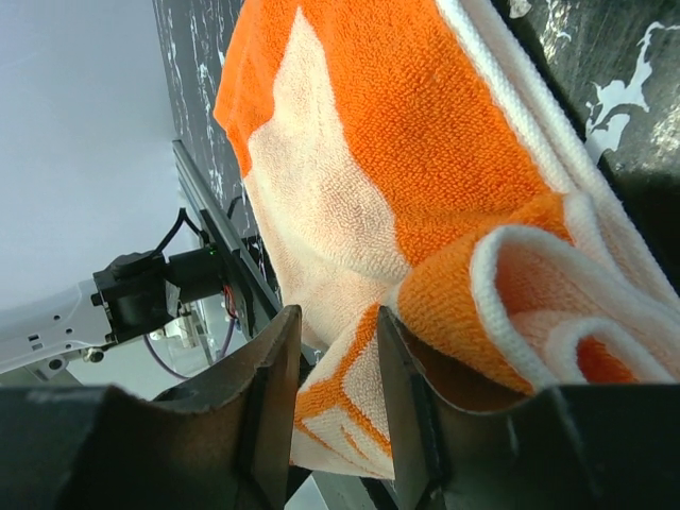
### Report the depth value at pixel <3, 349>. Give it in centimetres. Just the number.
39.8

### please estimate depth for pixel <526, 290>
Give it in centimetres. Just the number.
9.5

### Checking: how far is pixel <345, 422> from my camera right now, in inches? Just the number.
5.9

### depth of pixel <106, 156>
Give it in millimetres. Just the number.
680

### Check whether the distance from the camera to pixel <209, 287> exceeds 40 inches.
No.

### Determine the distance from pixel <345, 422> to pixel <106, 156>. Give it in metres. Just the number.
0.698

